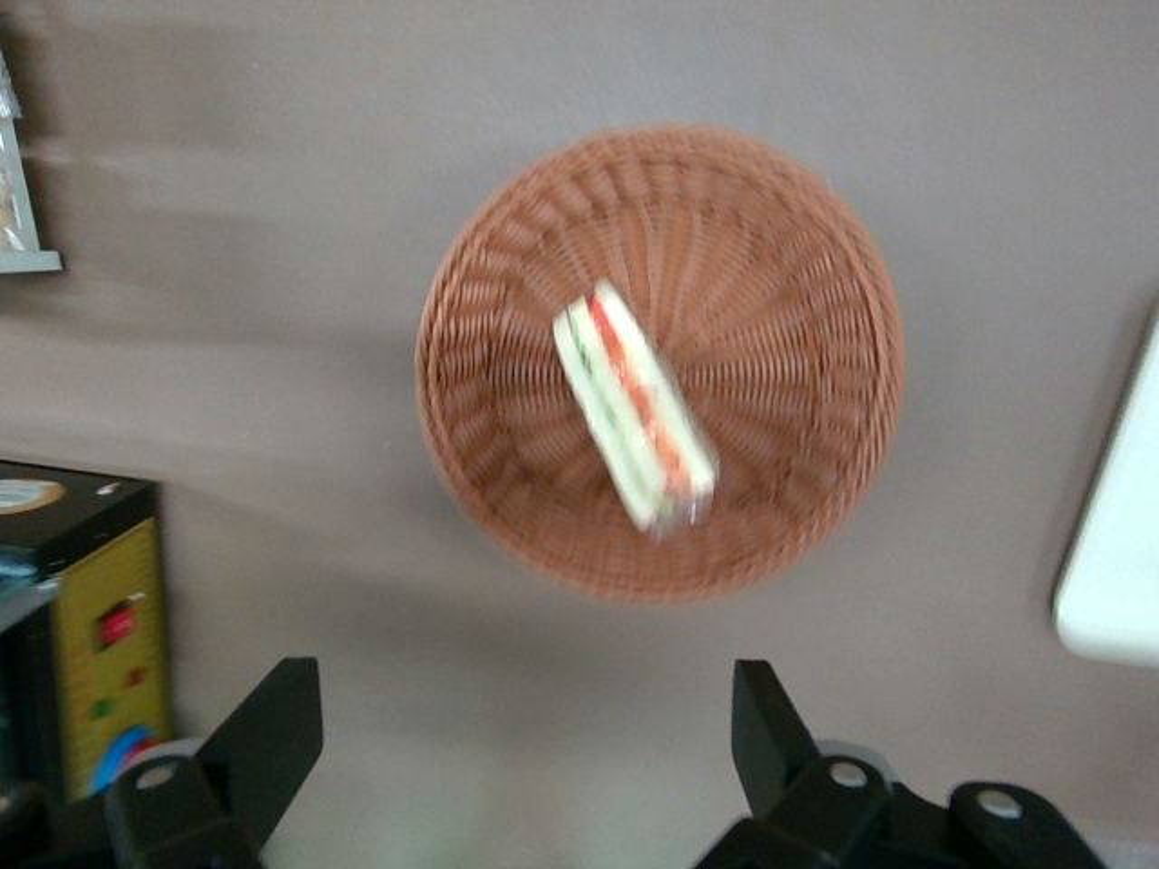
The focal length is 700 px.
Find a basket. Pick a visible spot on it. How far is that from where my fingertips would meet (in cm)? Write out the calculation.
Where the fingertips would meet: at (532, 668), depth: about 16.3 cm
Basket: at (750, 272), depth: about 44.2 cm
Forward = object depth - fingertip depth = 44.2 - 16.3 = 27.9 cm
Right of the fingertips: about 11.7 cm
Down from the fingertips: about -16.0 cm
Straight-line distance = sqrt(forward^2 + right^2 + down^2) = sqrt(27.9^2 + 11.7^2 + (-16.0)^2) = 34.2 cm
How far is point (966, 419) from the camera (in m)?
0.48
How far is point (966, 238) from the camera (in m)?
0.45
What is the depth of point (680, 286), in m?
0.45
